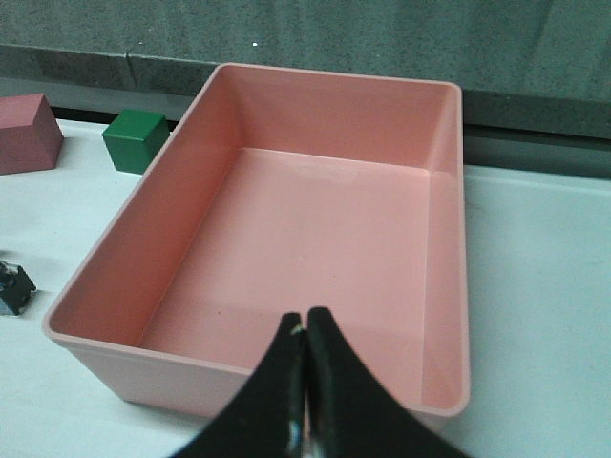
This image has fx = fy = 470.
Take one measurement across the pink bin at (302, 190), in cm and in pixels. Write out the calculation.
Physical size ≈ 24.0 cm
Edges: (104, 234), (464, 252)
Apparent size = √((464 − 104)² + (252 − 234)²) = 360 px
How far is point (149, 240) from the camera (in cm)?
37.0
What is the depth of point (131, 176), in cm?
51.0
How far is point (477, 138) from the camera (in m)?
0.51
